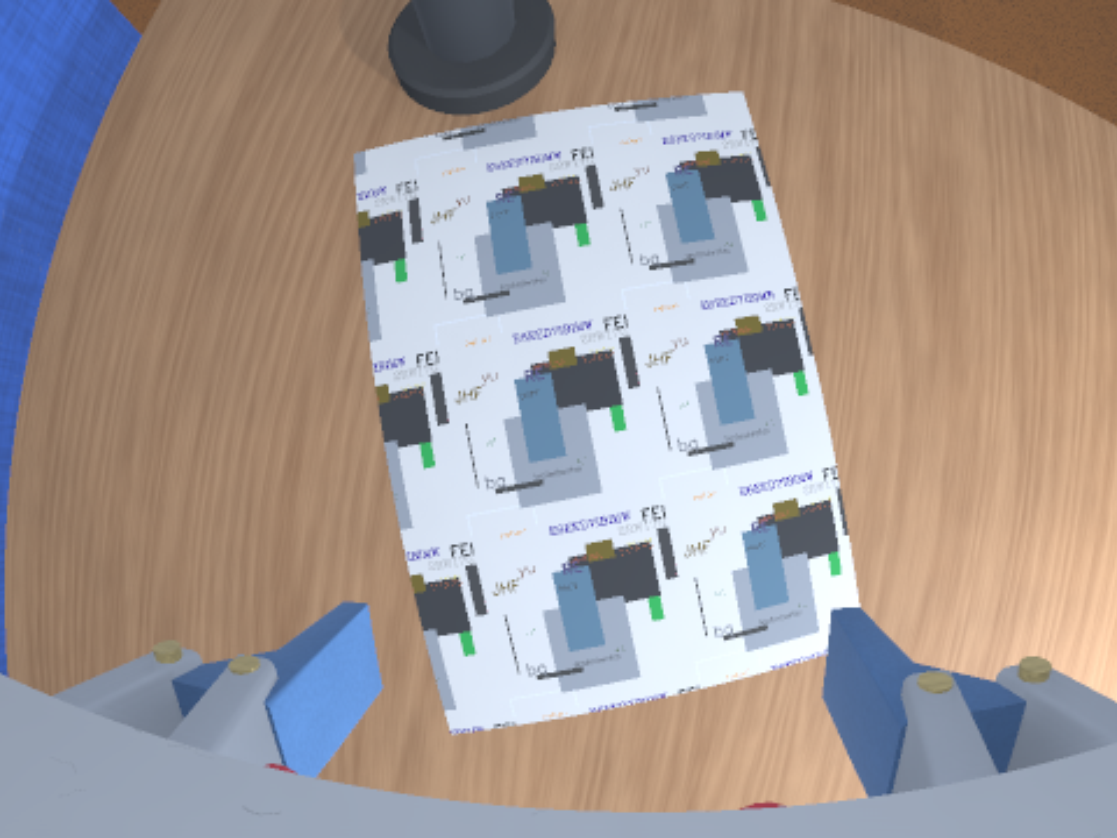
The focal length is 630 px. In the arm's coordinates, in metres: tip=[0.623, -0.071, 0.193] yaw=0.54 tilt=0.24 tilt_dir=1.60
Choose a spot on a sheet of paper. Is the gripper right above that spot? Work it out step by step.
Sheet of paper: pixel (599, 408)
Going straight down, the gripper lands at: (584, 536)
Offset right in the picture: about 0.007 m
Offset up in the picture: about 0.059 m
Picture right, in the arm's axes = (cos(yaw), sin(yaw)) = (cos(0.54), sin(0.54)) = (0.858, 0.514)
Picture up, in the arm's axes = (-sin(yaw), cos(yaw)) = (-0.514, 0.858)
Move = offset right * picture right + offset up * picture up = 0.007 * (0.858, 0.514) + 0.059 * (-0.514, 0.858) = (-0.024, 0.054) m
Goal = tip + move = (0.623, -0.071) + (-0.024, 0.054) = (0.599, -0.017) m
Length of the move = sqrt((-0.024)^2 + 0.054^2) = 0.059 m
Lined up (within 0.02 m)? 0.059 >= 0.02, so no
